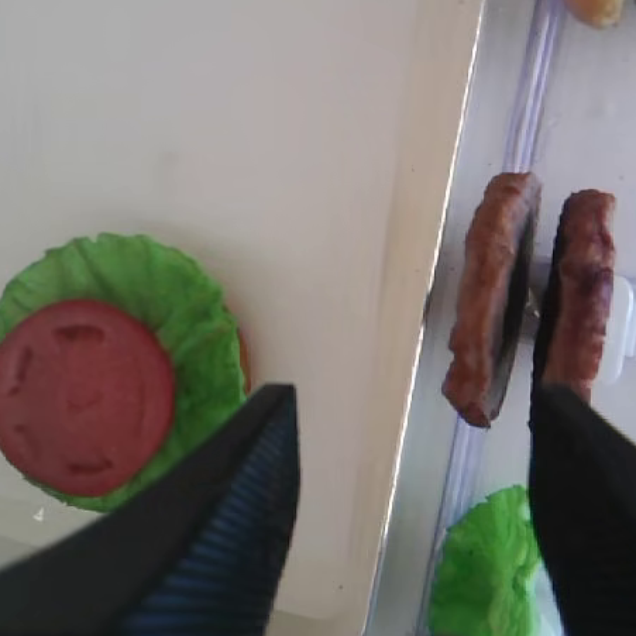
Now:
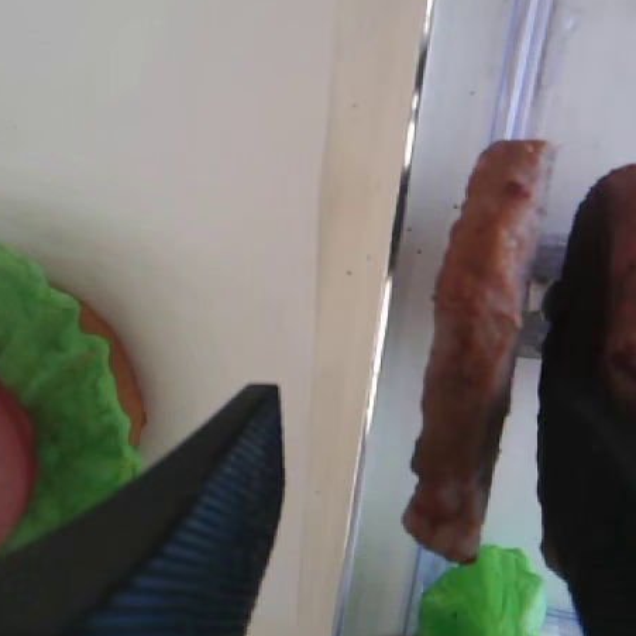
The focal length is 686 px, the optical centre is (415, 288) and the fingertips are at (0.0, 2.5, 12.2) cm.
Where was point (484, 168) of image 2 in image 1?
[494, 182]
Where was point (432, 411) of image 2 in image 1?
[461, 307]
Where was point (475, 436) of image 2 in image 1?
[487, 317]
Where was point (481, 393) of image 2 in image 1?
[491, 289]
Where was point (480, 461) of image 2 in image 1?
[489, 337]
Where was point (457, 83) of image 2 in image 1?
[479, 158]
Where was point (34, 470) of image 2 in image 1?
[172, 413]
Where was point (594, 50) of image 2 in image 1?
[568, 138]
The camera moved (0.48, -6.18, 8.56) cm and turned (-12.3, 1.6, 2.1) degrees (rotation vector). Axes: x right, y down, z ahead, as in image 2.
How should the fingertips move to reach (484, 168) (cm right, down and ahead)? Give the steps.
Match in image 1: (494, 182)
Lens distortion: small
Without the rotation = (494, 182) rotated by (12.3, -1.6, -2.1) degrees = (472, 21)
Disparity in y = 21 - 168 = -147 px
Pixels from centre = 21 - 288 = -267 px
Depth = (focal length * move down - pixels from centre * move ahead) / disparity = (686 * (-6.18) - (-267) * 8.56) / (-147) = (-4239.48 - (-2285.52)) / (-147) = -1953.96 / (-147) = 13.3 cm
Right of the camera = (x - centre x) * depth / focal length = (484 - 415) * 13.3 / 686 = 1.3 cm
Down from the camera = (y - centre y) * depth / focal length = (168 - 288) * 13.3 / 686 = -2.3 cm
Offset = (right, down, depth) - fingertips = (1.3, -2.3, 13.3) - (0.0, 2.5, 12.2) = (1.3, -4.8, 1.1) cm
Would closing now pinch that exact spot? no
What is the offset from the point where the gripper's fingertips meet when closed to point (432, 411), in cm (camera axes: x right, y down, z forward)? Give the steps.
Match in image 1: (461, 307)
Lens distortion: small
Without the rotation = (461, 307) rotated by (12.3, -1.6, -2.1) degrees = (440, 157)
Disparity in y = 157 - 411 = -254 px
Pixels from centre = 157 - 288 = -131 px
Depth = (focal length * move down - pixels from centre * move ahead) / disparity = (686 * (-6.18) - (-131) * 8.56) / (-254) = (-4239.48 - (-1121.36)) / (-254) = -3118.12 / (-254) = 12.3 cm
Right of the camera = (x - centre x) * depth / focal length = (432 - 415) * 12.3 / 686 = 0.3 cm
Down from the camera = (y - centre y) * depth / focal length = (411 - 288) * 12.3 / 686 = 2.2 cm
Offset = (right, down, depth) - fingertips = (0.3, 2.2, 12.3) - (0.0, 2.5, 12.2) = (0.3, -0.3, 0.1) cm
Would closing now pinch that exact spot? yes
